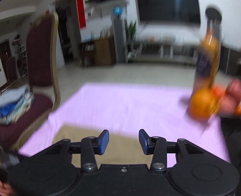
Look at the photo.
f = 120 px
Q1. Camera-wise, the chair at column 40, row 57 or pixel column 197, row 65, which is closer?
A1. pixel column 197, row 65

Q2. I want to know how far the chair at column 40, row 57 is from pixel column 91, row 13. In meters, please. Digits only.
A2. 2.364

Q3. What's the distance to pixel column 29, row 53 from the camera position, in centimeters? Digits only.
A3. 56.0

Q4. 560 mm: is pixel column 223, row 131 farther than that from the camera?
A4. no

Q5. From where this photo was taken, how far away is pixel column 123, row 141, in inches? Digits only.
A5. 12.8

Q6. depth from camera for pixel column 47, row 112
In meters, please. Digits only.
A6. 0.481

